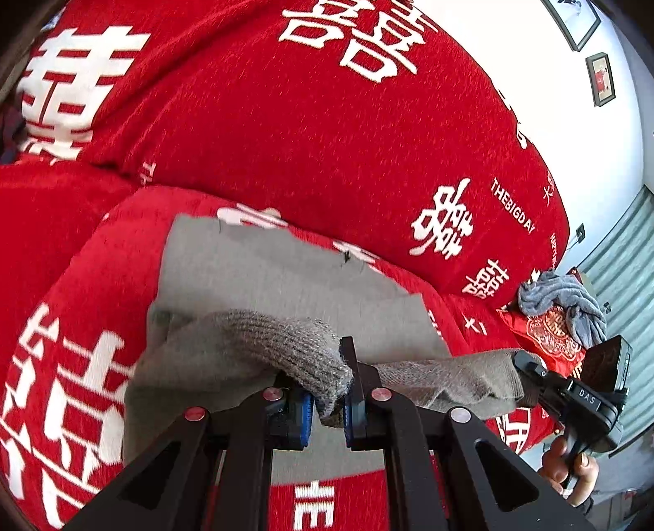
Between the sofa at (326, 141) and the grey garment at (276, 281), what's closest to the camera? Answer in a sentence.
Of the sofa at (326, 141) and the grey garment at (276, 281), the camera is closer to the grey garment.

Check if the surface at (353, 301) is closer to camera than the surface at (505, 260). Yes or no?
yes

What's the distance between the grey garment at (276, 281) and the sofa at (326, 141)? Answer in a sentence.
In the real scene, the grey garment at (276, 281) and the sofa at (326, 141) are separated by 9in, point to point.

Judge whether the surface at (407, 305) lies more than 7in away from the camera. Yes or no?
yes

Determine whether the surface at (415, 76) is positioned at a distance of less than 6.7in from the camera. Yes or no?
no

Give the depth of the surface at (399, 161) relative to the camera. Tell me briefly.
Measured from the camera, the surface at (399, 161) is 16in away.

